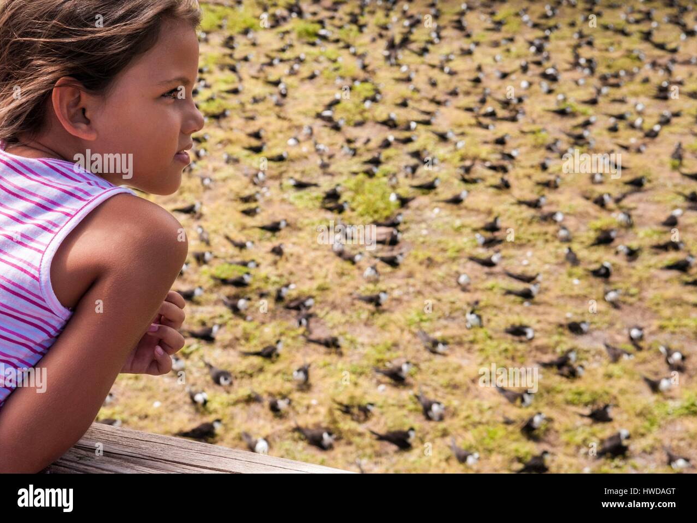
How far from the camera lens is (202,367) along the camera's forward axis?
480cm

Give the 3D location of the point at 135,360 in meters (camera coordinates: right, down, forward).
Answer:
(-0.59, 0.27, 1.65)

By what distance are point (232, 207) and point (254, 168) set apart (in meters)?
0.87

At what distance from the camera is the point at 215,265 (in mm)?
5867

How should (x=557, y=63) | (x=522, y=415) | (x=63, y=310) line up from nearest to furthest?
(x=63, y=310)
(x=522, y=415)
(x=557, y=63)

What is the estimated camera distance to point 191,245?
20.1ft

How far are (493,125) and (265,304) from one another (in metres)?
4.69

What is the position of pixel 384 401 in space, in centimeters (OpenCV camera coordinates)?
(27, 106, 450)

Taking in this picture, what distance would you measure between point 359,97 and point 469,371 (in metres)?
5.48

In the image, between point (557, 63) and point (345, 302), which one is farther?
point (557, 63)

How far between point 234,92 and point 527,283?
550 centimetres

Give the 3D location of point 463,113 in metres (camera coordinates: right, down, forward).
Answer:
(1.68, -2.16, 8.75)

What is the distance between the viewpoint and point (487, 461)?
408 cm

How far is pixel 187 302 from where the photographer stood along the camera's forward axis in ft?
17.7

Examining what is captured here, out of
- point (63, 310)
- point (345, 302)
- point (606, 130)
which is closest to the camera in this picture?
point (63, 310)

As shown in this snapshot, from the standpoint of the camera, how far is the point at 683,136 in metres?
8.26

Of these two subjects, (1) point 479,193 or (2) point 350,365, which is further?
(1) point 479,193

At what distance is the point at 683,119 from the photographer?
865 centimetres

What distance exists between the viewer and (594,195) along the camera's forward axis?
7002 millimetres

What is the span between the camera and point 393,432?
4228 mm

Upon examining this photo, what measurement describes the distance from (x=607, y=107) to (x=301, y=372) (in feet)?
22.5

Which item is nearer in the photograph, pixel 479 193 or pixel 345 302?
pixel 345 302

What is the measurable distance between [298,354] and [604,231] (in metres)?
3.64
